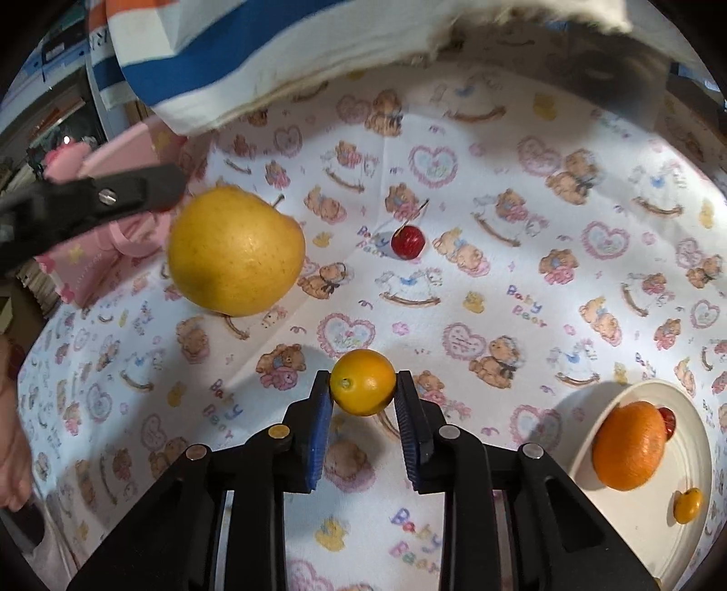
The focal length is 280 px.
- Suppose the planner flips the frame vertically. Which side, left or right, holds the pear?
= left
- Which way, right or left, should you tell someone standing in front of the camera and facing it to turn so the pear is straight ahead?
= right
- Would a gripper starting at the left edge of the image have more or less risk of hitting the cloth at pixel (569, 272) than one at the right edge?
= less
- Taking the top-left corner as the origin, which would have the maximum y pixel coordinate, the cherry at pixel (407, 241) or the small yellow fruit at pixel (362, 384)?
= the small yellow fruit
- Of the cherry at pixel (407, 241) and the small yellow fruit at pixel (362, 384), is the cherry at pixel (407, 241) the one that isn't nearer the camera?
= yes
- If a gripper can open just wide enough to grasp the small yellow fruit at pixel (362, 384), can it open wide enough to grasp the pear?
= no
